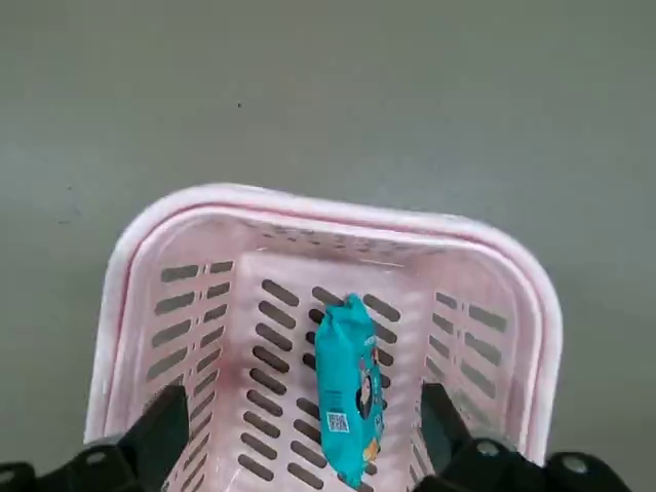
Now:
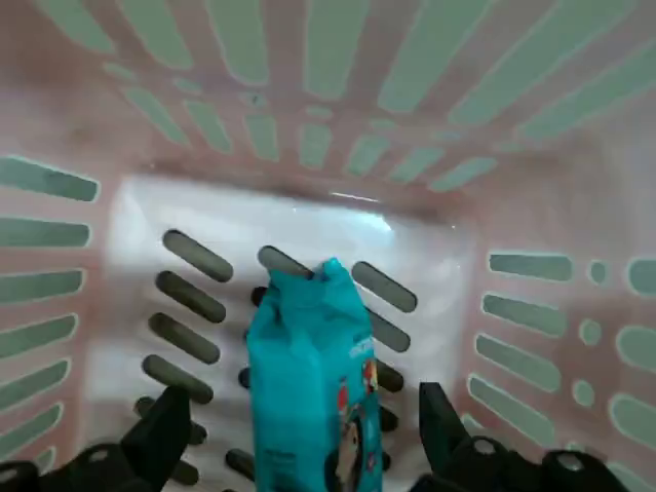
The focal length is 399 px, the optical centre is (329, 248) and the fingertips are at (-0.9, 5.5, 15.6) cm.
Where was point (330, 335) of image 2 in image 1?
[355, 335]
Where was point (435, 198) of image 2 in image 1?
[406, 262]
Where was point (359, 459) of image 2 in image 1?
[370, 397]
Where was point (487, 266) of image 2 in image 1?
[434, 298]
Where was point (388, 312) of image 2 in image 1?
[383, 321]
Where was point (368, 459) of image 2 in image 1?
[374, 398]
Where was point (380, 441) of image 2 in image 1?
[380, 390]
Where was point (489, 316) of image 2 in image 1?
[434, 325]
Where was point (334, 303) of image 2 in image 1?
[356, 319]
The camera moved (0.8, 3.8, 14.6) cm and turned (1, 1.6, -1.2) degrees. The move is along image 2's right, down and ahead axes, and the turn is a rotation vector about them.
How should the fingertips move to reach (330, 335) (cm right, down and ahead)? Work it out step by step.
Match in image 1: (355, 335)
Lens distortion: small, but the parallax is too slight for a reliable depth
Estimated depth ≈ 13.6 cm
Right of the camera = (x − centre x) × depth ÷ focal length = (330 − 329) × 13.6 ÷ 399 = 0.0 cm
Down from the camera = (y − centre y) × depth ÷ focal length = (335 − 248) × 13.6 ÷ 399 = 3.0 cm
Offset = (right, down, depth) − fingertips = (0.0, 3.0, 13.6) − (-0.9, 5.5, 15.6) = (0.9, -2.5, -2.0) cm
Between the fingers? no
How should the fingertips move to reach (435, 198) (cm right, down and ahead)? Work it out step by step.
Match in image 1: (406, 262)
Lens distortion: small
Without the rotation = (406, 262) rotated by (-1, -1.6, 1.2) degrees = (394, 270)
Parallax in y = 270 − 198 = 72 px
Pixels from centre = 270 − 248 = 22 px
Depth = (focal length × move down − pixels from centre × move ahead) ÷ parallax = (399 × 3.8 − 22 × 14.6) ÷ 72 = (1516.2 − 321.2) ÷ 72 = 1195 ÷ 72 = 16.6 cm
Right of the camera = (x − centre x) × depth ÷ focal length = (435 − 329) × 16.6 ÷ 399 = 4.4 cm
Down from the camera = (y − centre y) × depth ÷ focal length = (198 − 248) × 16.6 ÷ 399 = -2.1 cm
Offset = (right, down, depth) − fingertips = (4.4, -2.1, 16.6) − (-0.9, 5.5, 15.6) = (5.3, -7.6, 1.0) cm
Between the fingers? no
